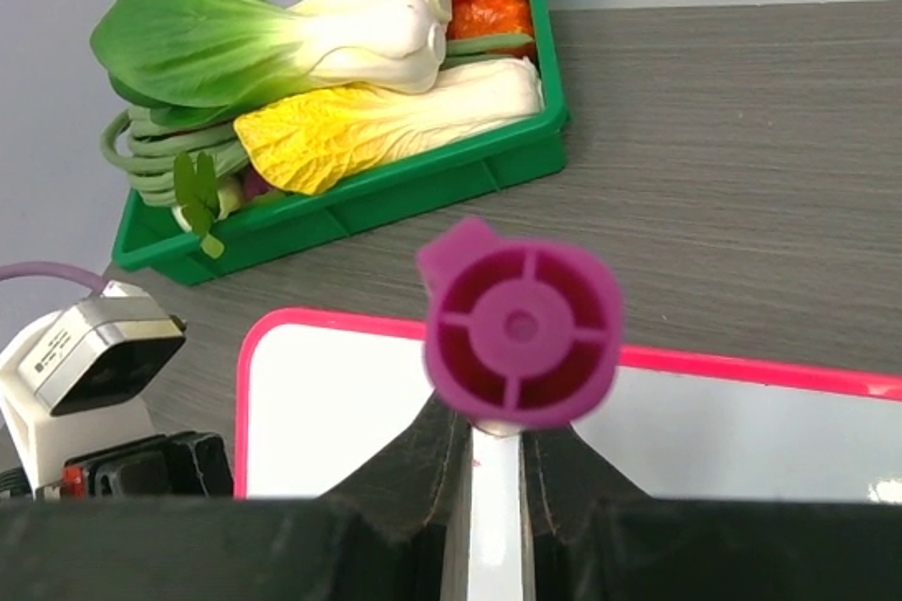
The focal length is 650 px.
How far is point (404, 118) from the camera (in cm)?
43.1
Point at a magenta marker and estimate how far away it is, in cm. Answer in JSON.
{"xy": [527, 313], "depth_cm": 6.5}
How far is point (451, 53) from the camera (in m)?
0.453
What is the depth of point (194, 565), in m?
0.032
